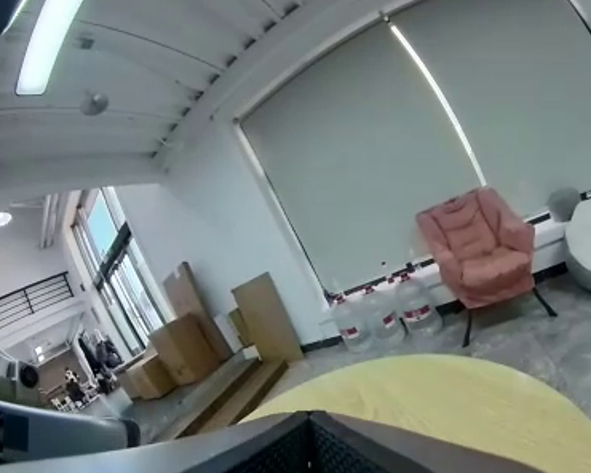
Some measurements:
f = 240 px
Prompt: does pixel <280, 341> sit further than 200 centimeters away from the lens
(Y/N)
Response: Y

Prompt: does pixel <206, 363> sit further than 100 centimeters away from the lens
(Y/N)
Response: Y

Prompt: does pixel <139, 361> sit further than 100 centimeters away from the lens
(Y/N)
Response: Y

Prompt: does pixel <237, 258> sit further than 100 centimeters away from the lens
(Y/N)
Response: Y

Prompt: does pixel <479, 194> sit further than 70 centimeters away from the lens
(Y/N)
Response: Y

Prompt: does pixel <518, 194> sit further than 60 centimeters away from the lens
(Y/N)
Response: Y

